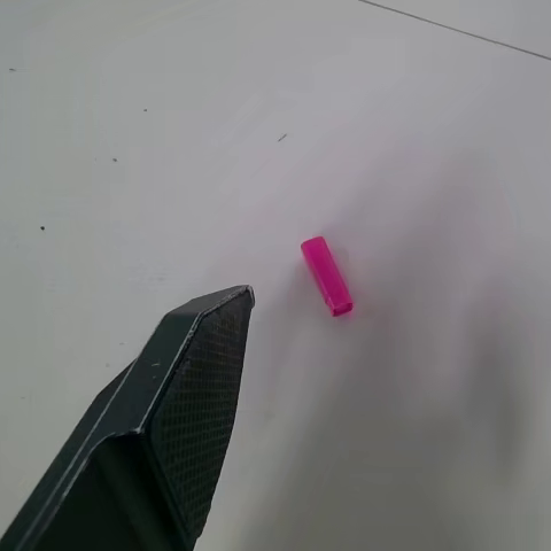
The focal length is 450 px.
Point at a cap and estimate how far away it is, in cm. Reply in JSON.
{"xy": [327, 276], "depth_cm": 16.2}
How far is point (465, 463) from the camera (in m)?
0.138
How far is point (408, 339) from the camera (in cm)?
16.1
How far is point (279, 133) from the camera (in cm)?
20.5
